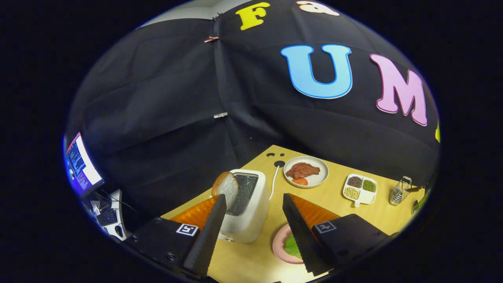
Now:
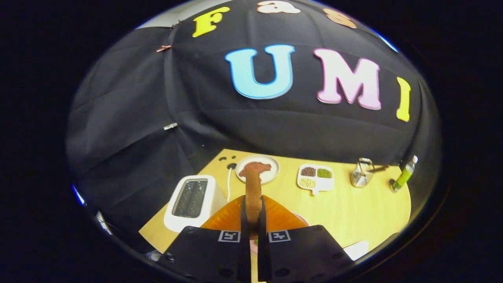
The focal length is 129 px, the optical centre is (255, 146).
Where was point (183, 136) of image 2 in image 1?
[232, 126]
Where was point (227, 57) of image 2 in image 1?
[283, 52]
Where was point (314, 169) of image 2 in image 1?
[361, 180]
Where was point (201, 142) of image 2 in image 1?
[249, 134]
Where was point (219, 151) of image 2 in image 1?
[267, 146]
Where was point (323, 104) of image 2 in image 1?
[380, 113]
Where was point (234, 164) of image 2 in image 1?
[282, 162]
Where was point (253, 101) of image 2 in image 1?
[310, 100]
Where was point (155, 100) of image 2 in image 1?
[205, 89]
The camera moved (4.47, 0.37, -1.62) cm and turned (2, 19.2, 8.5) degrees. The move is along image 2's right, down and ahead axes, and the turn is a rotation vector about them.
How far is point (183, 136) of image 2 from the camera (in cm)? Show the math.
In image 1: (232, 126)
Lens distortion: too large to triangulate
Depth ≈ 84.1 cm
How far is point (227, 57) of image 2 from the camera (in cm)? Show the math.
In image 1: (283, 52)
Lens distortion: too large to triangulate
Depth ≈ 47.5 cm
